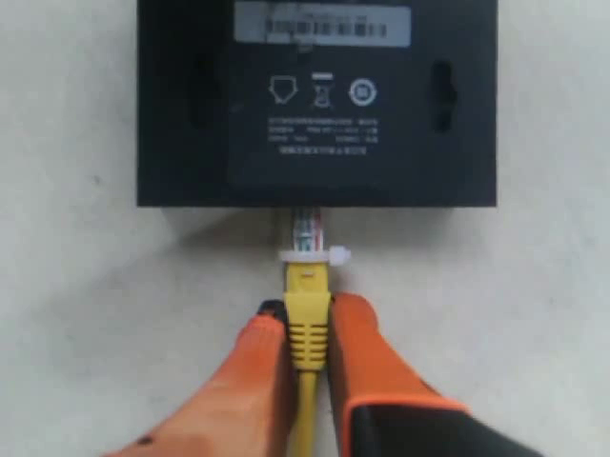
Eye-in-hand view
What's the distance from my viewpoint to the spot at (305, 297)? 5 inches.
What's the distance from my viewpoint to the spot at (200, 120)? 4 inches.
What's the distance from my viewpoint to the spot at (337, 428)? 4 inches.
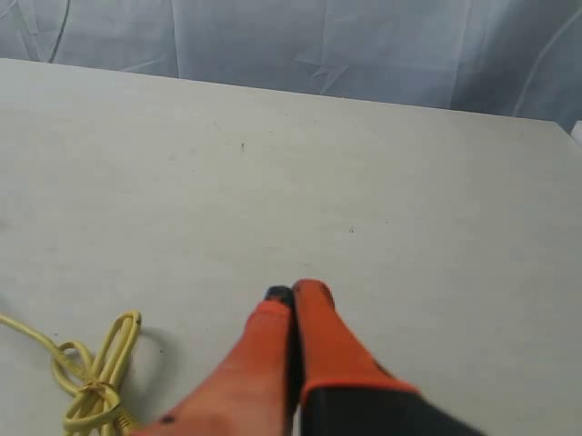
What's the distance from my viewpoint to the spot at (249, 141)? 21 inches.
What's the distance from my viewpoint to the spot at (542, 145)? 24 inches.
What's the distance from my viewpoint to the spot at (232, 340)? 12 inches.
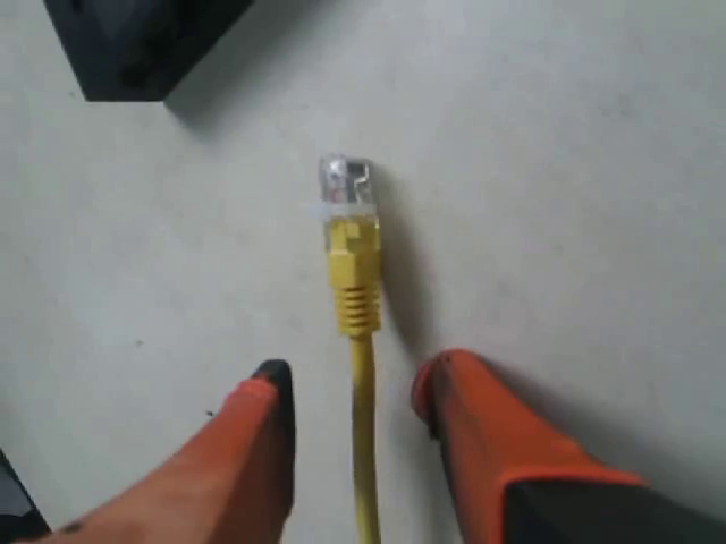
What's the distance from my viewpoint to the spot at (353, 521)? 6 inches.
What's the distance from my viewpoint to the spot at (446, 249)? 5 inches.
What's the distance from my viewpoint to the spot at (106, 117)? 7 inches.
